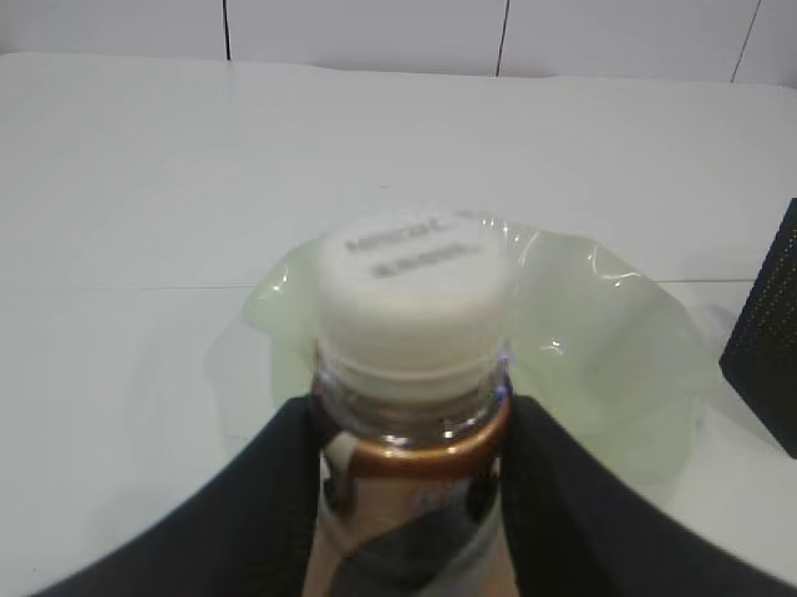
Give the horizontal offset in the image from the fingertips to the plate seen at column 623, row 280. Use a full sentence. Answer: The off-center distance of the plate seen at column 623, row 280 from the gripper centerline is 11.9 centimetres to the right.
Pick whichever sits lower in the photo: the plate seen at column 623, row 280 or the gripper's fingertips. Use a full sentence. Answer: In the photo, the gripper's fingertips appear lower than the plate seen at column 623, row 280.
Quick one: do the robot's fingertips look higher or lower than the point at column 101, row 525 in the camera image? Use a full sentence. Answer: In the camera image, the robot's fingertips appear higher than the point at column 101, row 525.
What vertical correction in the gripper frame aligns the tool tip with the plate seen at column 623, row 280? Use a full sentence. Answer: The up/down move of the end effector in its own frame that lines it up with the plate seen at column 623, row 280 is 5.0 centimetres down.
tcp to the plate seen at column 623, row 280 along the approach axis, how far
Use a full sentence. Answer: Along the tool axis, the plate seen at column 623, row 280 sits beyond the tool tip by 21.5 centimetres.
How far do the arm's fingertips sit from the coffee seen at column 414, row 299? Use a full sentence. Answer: The coffee seen at column 414, row 299 is located 4.7 centimetres from the end effector's fingertips.
